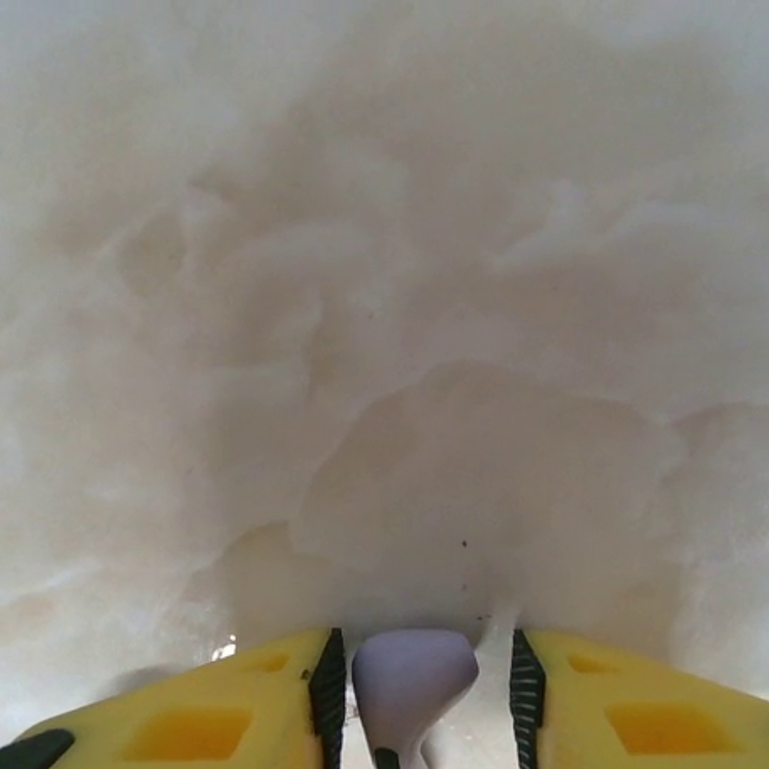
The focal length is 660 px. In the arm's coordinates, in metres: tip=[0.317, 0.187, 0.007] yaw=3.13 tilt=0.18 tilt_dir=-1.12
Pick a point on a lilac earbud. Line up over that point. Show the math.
Lilac earbud: pixel (406, 678)
Going straight down, the gripper lands at: (430, 661)
Offset right in the image ≈ -0.002 m
Offset up in the image ≈ 0.001 m
Image right, in the arm's axes = (cos(yaw), sin(yaw)) = (cos(3.13), sin(3.13)) = (-1.000, 0.012)
Image up, in the arm's axes = (-sin(yaw), cos(yaw)) = (-0.012, -1.000)
Move = offset right × image right + offset up × image up = -0.002 × (-1.000, 0.012) + 0.001 × (-0.012, -1.000) = (0.002, -0.001) m
Goal = tip + move = (0.317, 0.187) + (0.002, -0.001) = (0.319, 0.186) m
Length of the move = √(0.002² + (-0.001)²) = 0.002 m
Lined up before moving (within 0.02 m)? 0.002 < 0.02, so yes
